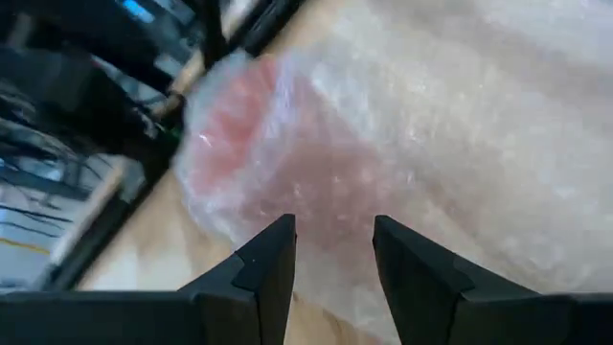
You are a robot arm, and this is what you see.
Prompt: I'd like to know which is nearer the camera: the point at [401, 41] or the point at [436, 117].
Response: The point at [436, 117]

